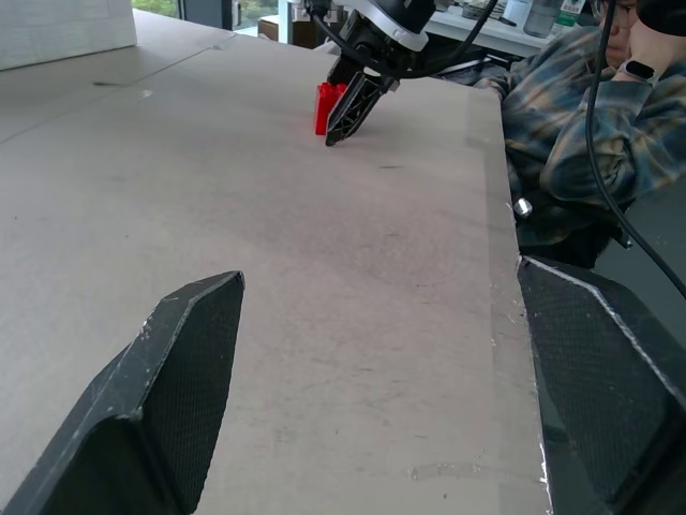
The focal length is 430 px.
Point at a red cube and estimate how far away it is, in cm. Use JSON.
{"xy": [325, 106], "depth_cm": 37.0}
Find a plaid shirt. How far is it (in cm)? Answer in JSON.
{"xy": [568, 129], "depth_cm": 70.8}
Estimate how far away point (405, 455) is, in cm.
16.5
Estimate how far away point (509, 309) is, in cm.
24.2
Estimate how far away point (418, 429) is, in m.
0.175
